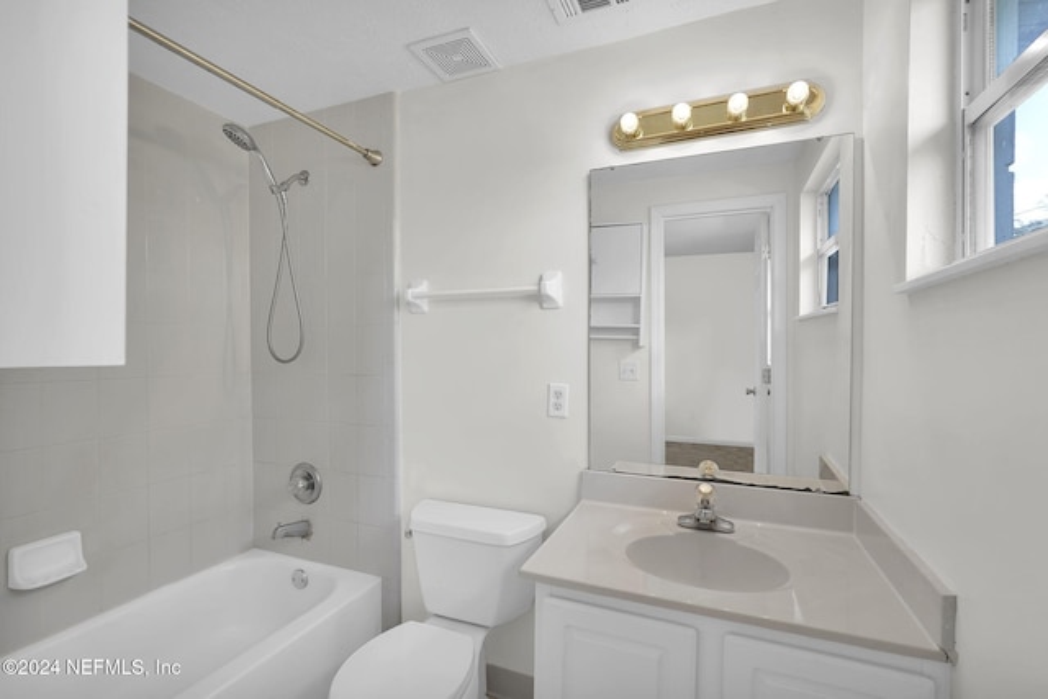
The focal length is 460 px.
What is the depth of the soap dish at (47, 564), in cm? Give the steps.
Edge pixels: (7, 574), (83, 552)
True span ≈ 26.3 cm
Span in pixels = √((83 - 7)² + (574 - 552)²) = 79 px
Distance = focal length × true span / span in pixels = 460 × 26.3 / 79 = 153.1 cm
